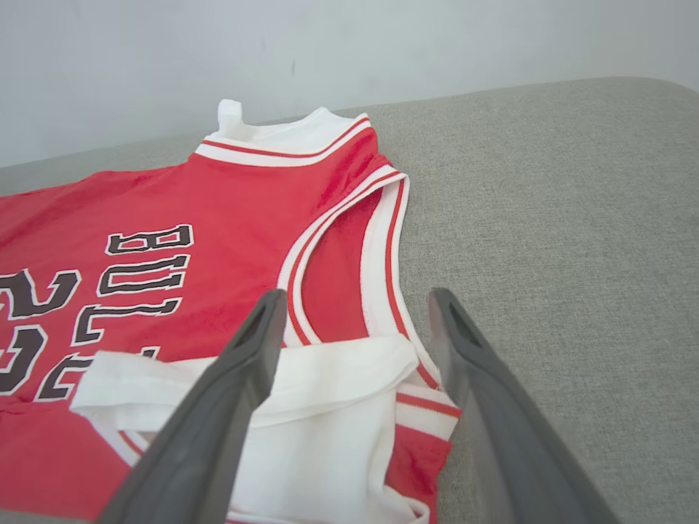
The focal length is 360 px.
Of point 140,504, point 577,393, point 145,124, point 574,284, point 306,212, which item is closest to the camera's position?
point 140,504

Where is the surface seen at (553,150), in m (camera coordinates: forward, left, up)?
(0.246, -0.146, 0.080)

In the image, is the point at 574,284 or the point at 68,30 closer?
the point at 574,284

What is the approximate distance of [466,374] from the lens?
0.249 ft

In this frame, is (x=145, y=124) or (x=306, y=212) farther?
(x=145, y=124)

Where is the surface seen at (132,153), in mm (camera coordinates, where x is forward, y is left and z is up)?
(373, 222, 111)

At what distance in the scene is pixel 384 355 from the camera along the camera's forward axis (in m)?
0.145

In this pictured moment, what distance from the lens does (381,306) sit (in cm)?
17.6

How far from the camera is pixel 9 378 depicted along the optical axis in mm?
192

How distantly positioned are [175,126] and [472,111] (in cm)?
46.7

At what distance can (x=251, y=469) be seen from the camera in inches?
5.00

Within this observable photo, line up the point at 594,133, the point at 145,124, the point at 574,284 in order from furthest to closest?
the point at 145,124 → the point at 594,133 → the point at 574,284

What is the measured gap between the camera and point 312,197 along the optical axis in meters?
0.236

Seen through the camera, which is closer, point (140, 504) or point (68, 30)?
point (140, 504)

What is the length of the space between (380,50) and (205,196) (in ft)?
1.111

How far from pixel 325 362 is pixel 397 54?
45.6cm

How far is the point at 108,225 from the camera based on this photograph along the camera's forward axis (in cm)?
26.4

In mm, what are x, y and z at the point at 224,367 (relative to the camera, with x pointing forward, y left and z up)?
(78, 27, -23)

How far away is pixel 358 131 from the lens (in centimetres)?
25.6

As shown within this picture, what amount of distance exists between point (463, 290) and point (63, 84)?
25.77 inches

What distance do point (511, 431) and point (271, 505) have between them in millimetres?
93

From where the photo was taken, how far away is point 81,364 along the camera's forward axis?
185 millimetres

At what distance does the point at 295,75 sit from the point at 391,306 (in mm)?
440
